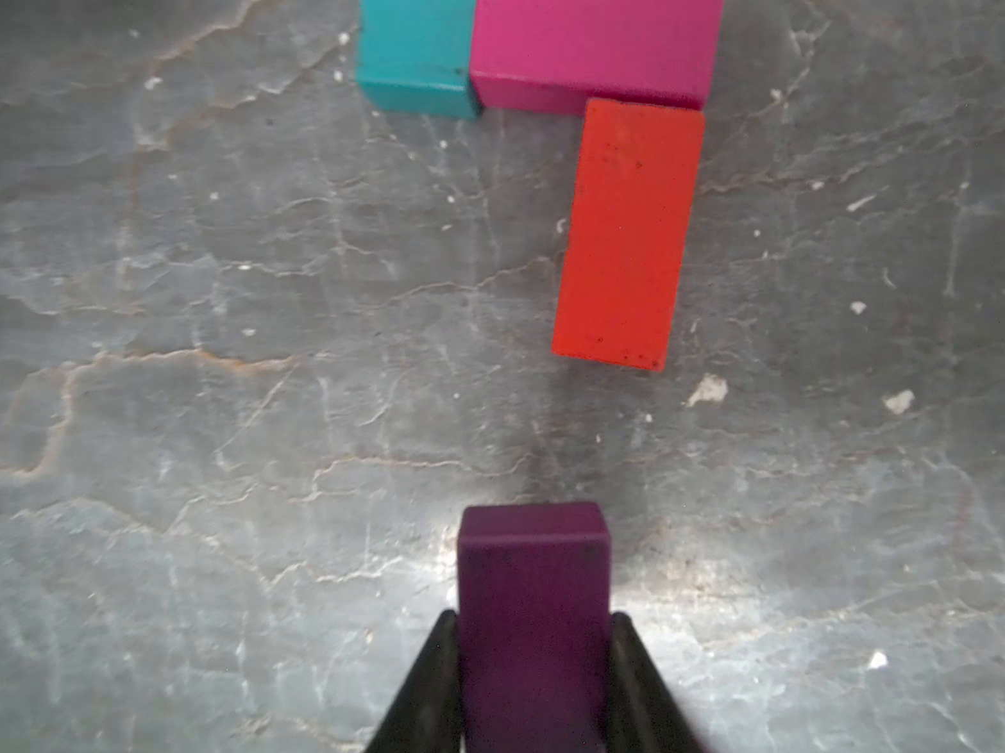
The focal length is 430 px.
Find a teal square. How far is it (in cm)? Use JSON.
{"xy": [414, 59], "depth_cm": 11.1}
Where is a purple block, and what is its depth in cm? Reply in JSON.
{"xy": [535, 586], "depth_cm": 7.8}
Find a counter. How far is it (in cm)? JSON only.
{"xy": [147, 466], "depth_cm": 14.3}
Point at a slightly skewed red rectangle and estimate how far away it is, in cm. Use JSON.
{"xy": [624, 233], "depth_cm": 10.9}
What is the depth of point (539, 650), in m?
0.08
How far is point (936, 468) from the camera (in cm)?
12.2
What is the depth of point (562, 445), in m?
0.13
